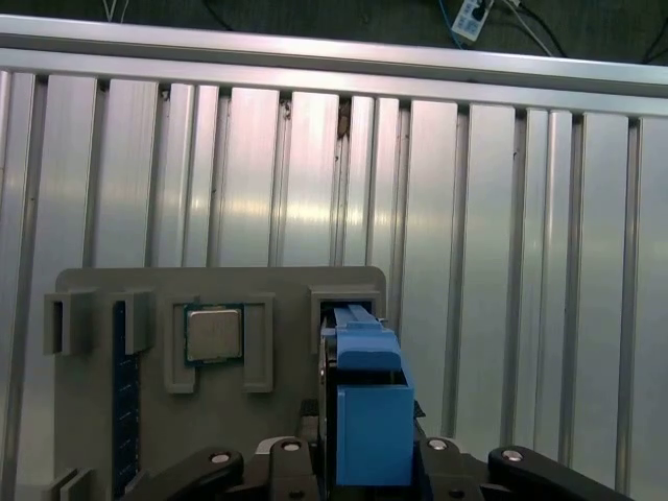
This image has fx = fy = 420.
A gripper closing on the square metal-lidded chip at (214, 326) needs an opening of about 3 cm.
